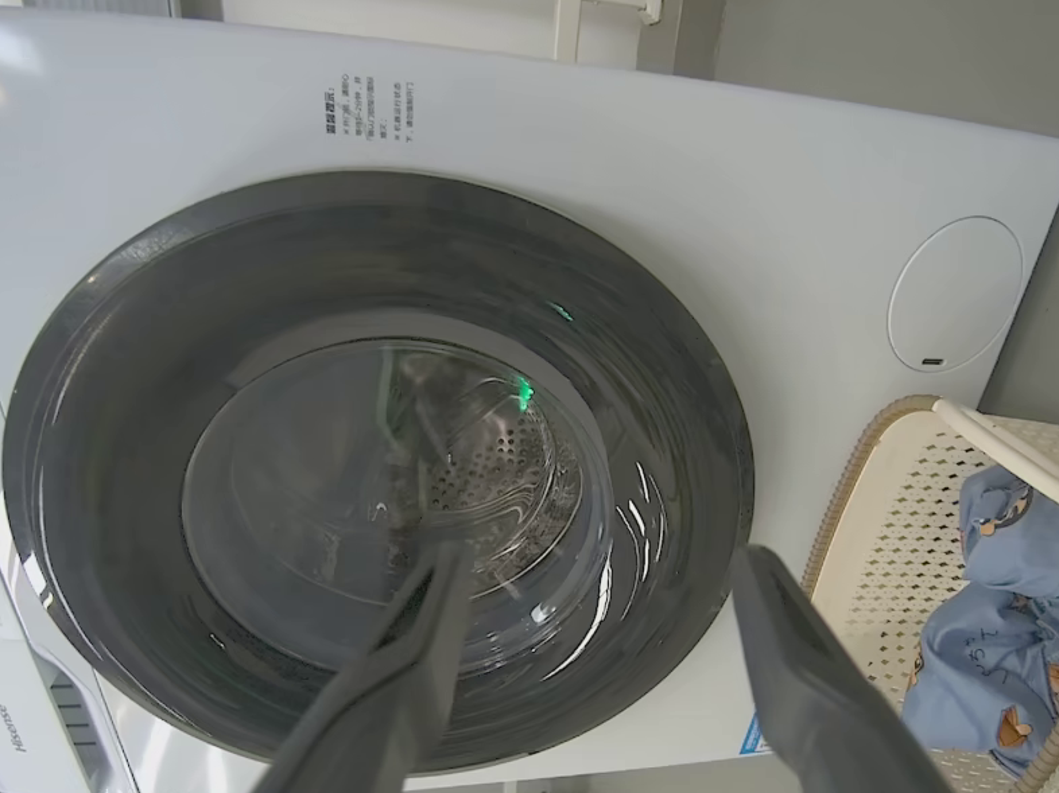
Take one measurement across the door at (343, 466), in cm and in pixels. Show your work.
Real size ≈ 43.3 cm
Edge pixels: (6, 438), (751, 501)
Size in the image = sqrt((751 - 6)^2 + (501 - 438)^2) = 748 px
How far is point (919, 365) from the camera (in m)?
0.467
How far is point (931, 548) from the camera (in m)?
0.509
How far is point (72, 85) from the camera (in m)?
0.309
